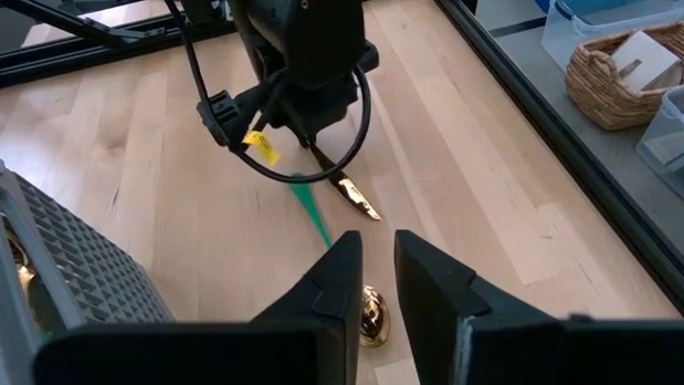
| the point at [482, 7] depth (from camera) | 1.997 m |
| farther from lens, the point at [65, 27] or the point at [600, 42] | the point at [600, 42] |
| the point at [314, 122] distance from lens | 0.303 m |
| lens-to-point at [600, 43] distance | 1.387 m |
